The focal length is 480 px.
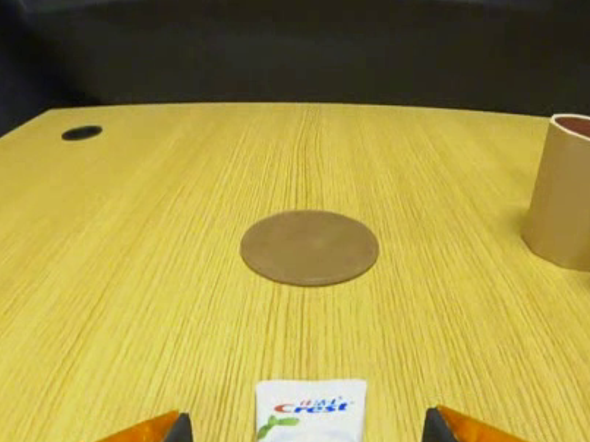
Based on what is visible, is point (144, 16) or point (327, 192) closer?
point (327, 192)

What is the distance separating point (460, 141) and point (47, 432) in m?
0.504

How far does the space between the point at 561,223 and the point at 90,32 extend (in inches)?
24.76

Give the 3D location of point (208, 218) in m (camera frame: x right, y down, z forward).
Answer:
(-0.064, -0.002, 0.341)

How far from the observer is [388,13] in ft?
1.841

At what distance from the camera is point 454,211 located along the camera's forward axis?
0.354m

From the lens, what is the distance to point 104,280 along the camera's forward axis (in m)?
0.269

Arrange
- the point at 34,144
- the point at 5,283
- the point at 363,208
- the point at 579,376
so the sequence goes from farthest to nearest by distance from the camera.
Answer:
the point at 34,144 > the point at 363,208 > the point at 5,283 > the point at 579,376

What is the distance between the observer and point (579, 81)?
59.7 cm

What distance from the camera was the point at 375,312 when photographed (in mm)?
248

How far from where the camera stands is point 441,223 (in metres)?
0.339

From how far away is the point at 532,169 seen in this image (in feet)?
1.435

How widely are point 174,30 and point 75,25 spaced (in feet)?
0.493

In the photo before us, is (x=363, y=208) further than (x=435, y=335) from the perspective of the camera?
Yes

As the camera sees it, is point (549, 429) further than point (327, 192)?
No

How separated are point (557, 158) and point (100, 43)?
1.954 feet

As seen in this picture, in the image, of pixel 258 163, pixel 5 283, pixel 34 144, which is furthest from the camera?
pixel 34 144

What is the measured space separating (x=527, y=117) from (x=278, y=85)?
1.211ft

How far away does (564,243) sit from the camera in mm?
274

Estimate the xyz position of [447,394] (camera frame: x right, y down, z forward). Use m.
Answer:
(0.069, 0.090, 0.192)

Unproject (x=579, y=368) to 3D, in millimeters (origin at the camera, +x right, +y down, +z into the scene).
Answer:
(146, 86, 199)

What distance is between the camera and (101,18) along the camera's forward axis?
55.8 cm

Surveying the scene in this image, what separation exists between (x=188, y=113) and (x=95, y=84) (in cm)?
16.5
